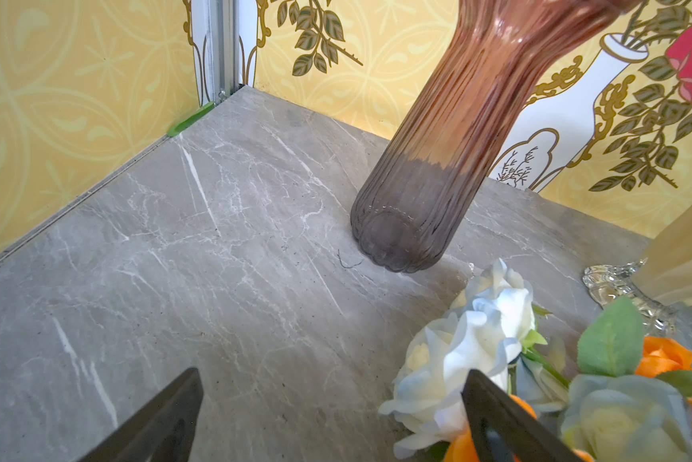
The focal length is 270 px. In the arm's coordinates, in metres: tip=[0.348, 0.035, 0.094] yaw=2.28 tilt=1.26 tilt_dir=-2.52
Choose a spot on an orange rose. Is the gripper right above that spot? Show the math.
Orange rose: pixel (460, 461)
Going straight down, the gripper lands at: (291, 436)
Offset right in the picture ≈ 0.076 m
Offset up in the picture ≈ -0.015 m
Picture right, in the arm's axes = (cos(yaw), sin(yaw)) = (cos(2.28), sin(2.28)) = (-0.651, 0.759)
Picture up, in the arm's axes = (-sin(yaw), cos(yaw)) = (-0.759, -0.651)
Move = offset right × picture right + offset up × picture up = 0.076 × (-0.651, 0.759) + (-0.015) × (-0.759, -0.651) = (-0.038, 0.067) m
New position = tip + move = (0.348, 0.035) + (-0.038, 0.067) = (0.310, 0.102) m
Length of the move = √((-0.038)² + 0.067²) = 0.077 m
Lined up (within 0.02 m)? 0.077 ≥ 0.02, so no
